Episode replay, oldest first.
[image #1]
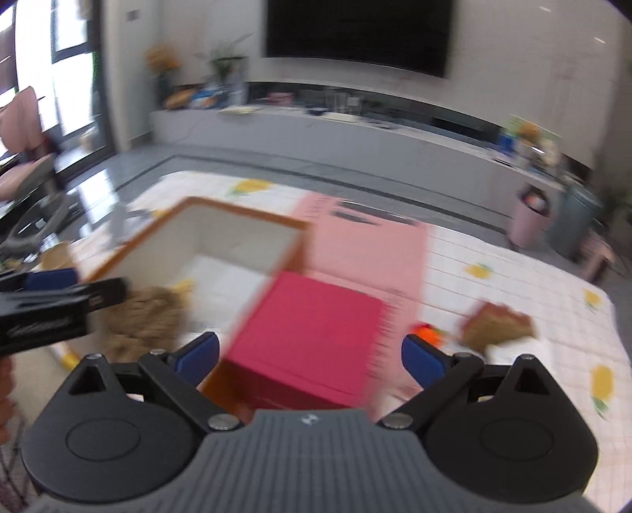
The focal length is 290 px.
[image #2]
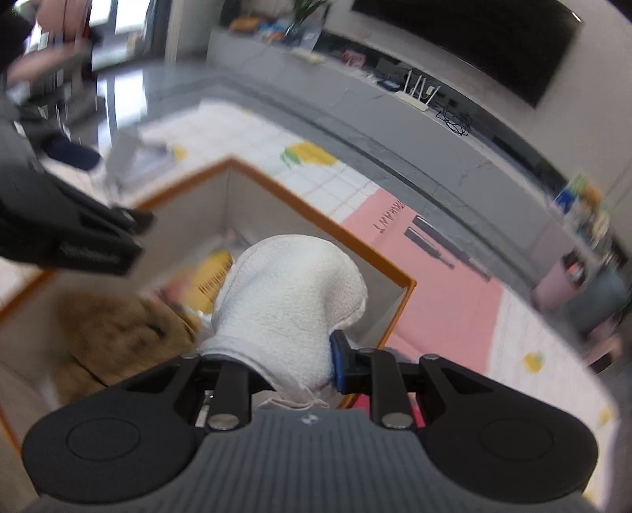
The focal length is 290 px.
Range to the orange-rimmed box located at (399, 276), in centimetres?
Roughly 23.0 centimeters.
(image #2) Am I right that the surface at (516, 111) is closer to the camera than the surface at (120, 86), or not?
yep
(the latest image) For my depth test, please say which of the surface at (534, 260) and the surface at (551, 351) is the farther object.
The surface at (534, 260) is more distant.
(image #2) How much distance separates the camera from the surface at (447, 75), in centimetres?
The camera is 125.5 centimeters from the surface at (447, 75).
